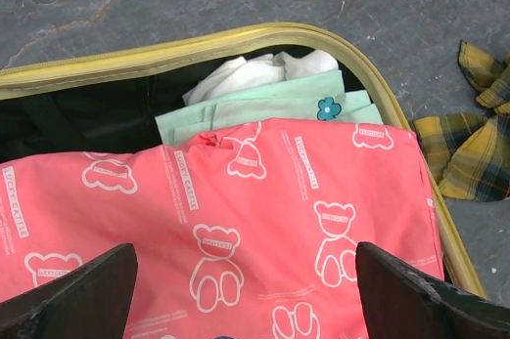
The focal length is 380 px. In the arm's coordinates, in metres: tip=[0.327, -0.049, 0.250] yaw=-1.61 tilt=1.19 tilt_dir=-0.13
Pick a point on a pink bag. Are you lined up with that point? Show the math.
Pink bag: pixel (254, 211)
Going straight down, the gripper lands at: (205, 279)
Error right in the picture ≈ 0.033 m
Error up in the picture ≈ 0.049 m
Picture right, in the arm's axes = (cos(yaw), sin(yaw)) = (cos(-1.61), sin(-1.61)) = (-0.039, -0.999)
Picture up, in the arm's axes = (-sin(yaw), cos(yaw)) = (0.999, -0.039)
Move = error right × picture right + error up × picture up = 0.033 × (-0.039, -0.999) + 0.049 × (0.999, -0.039) = (0.048, -0.035) m
Target = tip + move = (0.327, -0.049) + (0.048, -0.035) = (0.375, -0.084) m
Distance to move = √(0.048² + (-0.035)²) = 0.059 m
Lined up (within 0.02 m)? 0.059 ≥ 0.02, so no
